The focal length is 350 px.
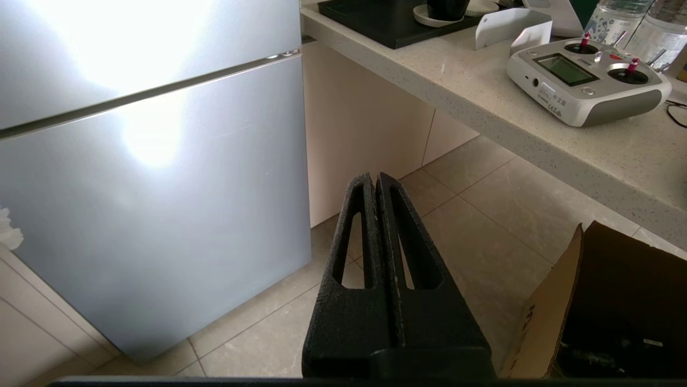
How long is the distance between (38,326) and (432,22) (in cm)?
111.1

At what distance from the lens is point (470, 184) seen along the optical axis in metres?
1.58

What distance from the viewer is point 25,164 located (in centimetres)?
53.9

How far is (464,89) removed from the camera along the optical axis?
1.762ft

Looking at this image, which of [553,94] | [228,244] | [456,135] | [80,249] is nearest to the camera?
[553,94]

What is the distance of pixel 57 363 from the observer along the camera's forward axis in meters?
0.92

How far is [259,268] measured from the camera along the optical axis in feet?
3.54

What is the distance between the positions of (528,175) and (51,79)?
1.72 meters

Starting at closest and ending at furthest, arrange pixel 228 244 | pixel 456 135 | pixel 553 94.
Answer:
pixel 553 94
pixel 228 244
pixel 456 135

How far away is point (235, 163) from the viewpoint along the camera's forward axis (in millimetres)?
792

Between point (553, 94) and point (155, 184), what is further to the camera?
point (155, 184)

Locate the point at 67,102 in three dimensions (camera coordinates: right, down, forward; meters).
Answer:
(-0.420, -0.140, 0.529)

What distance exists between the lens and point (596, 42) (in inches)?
20.83

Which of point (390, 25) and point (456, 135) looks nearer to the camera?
point (390, 25)

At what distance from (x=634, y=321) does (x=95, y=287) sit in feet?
4.74

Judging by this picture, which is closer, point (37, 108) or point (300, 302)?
point (37, 108)

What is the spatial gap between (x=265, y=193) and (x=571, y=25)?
2.432 ft

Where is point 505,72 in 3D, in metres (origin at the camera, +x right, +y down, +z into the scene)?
(0.271, -0.204, 0.579)

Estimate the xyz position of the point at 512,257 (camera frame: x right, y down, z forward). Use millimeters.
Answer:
(639, 238, 1316)

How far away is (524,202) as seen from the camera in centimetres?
151.3

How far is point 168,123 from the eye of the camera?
0.64 metres

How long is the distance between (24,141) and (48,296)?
0.45 metres

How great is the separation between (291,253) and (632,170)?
3.020 feet
